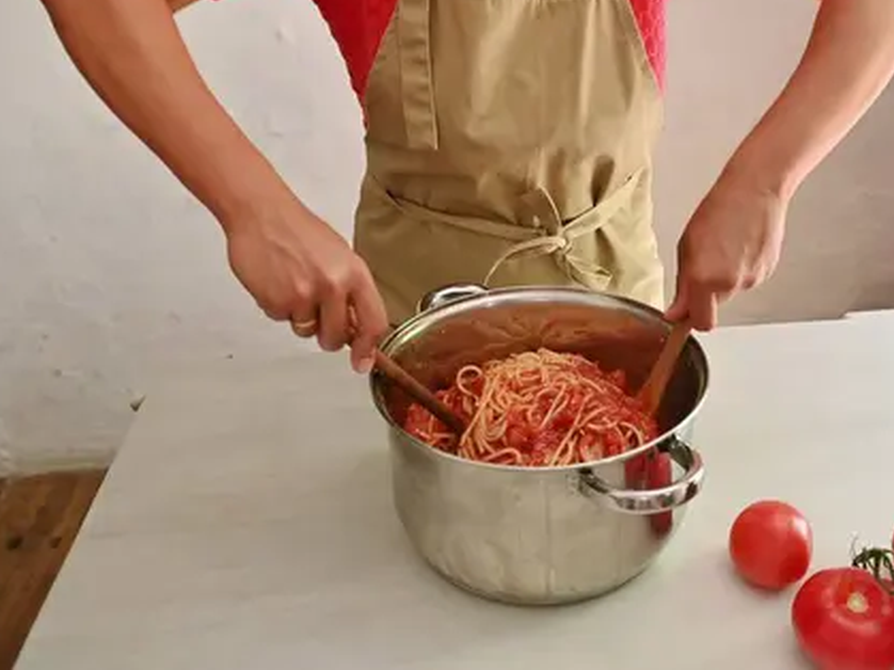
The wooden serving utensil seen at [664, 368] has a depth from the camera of 1.27 metres.
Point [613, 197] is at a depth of 1.54 metres.
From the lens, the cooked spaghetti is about 1.26 metres away.
